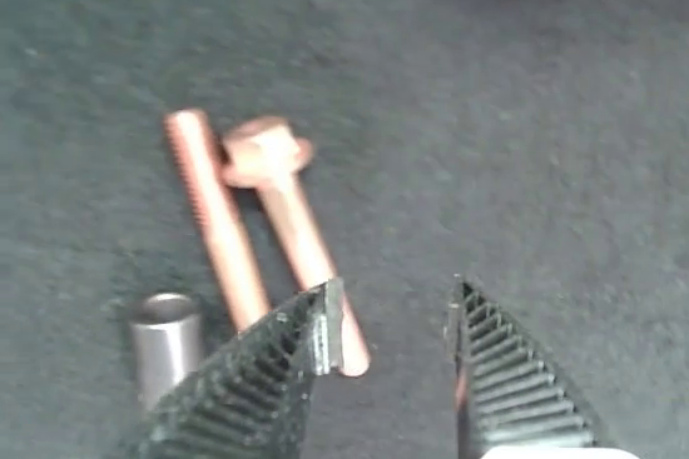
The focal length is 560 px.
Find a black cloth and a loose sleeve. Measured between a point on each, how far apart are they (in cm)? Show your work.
Black cloth: at (623, 120), depth ≈ 14.1 cm
Loose sleeve: at (168, 344), depth ≈ 13.8 cm
Difference across the image ≈ 12.4 cm
Depth difference = 14.1 - 13.8 = 0.3 cm
Straight-line distance = √(difference across the image² + depth difference²) = √(12.4² + 0.3²) = 12.4 cm
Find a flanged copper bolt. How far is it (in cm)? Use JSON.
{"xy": [295, 249], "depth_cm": 13.6}
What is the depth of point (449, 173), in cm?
14.1
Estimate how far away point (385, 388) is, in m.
0.164
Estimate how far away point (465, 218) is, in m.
0.146
